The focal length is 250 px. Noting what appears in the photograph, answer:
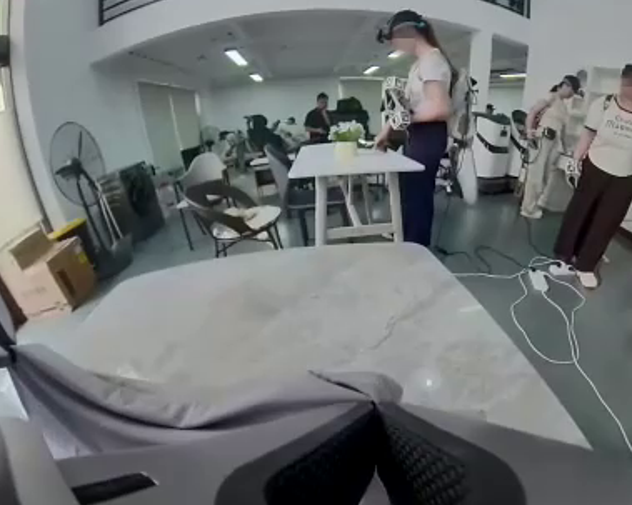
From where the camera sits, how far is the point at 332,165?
112.0cm

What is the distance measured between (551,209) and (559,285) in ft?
5.836

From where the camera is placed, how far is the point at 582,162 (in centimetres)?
104.7

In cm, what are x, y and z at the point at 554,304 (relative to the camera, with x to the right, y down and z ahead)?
(141.0, 28.6, 105.4)

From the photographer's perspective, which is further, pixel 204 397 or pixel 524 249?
pixel 524 249

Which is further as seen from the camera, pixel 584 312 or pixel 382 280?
pixel 584 312

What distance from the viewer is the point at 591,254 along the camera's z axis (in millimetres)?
1085

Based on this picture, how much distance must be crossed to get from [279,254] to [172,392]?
296mm

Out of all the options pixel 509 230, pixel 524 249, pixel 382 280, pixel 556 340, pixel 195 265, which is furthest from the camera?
pixel 509 230

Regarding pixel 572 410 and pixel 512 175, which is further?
pixel 512 175

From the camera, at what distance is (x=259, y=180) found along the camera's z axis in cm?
356.8

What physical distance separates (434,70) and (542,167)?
1867 mm

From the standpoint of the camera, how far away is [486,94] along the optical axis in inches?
113.51

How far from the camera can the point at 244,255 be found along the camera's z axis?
0.501m

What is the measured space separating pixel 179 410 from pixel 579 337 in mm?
1643

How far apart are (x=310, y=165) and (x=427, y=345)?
108.8cm

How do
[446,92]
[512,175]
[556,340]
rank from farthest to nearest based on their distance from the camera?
1. [512,175]
2. [446,92]
3. [556,340]

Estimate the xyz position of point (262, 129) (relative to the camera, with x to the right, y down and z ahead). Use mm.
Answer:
(-578, -1259, 2541)

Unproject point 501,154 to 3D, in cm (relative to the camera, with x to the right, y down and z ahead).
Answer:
(227.8, -134.8, 257.6)

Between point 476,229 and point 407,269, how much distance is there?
6.932 ft

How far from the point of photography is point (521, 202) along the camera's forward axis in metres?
2.513

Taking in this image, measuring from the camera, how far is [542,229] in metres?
1.863

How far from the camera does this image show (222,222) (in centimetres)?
138.0
